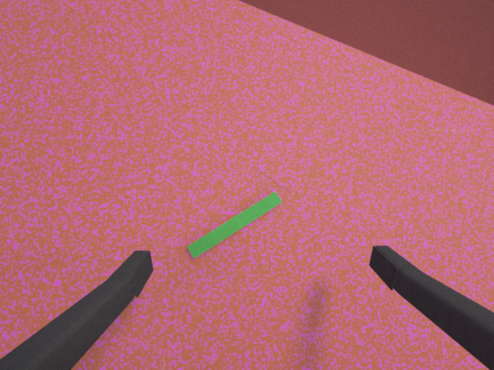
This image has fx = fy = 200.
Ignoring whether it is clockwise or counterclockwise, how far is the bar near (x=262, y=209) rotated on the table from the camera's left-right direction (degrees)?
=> 32
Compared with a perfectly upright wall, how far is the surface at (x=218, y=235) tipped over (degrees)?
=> 90
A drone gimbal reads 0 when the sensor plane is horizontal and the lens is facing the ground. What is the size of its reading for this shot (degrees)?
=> 11
